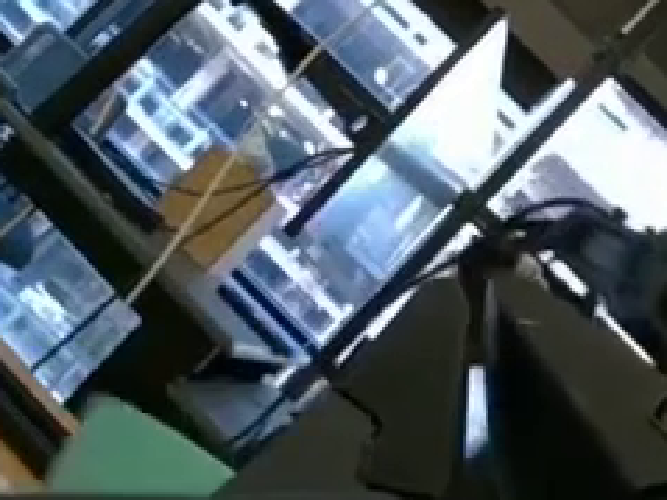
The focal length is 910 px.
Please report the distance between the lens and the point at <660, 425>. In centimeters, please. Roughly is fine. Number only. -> 7
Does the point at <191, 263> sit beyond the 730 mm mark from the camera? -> yep
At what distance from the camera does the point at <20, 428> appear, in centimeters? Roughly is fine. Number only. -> 78
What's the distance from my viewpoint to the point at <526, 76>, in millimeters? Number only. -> 3439
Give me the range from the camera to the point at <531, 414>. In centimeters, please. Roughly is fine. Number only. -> 8
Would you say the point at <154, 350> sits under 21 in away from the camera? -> nope
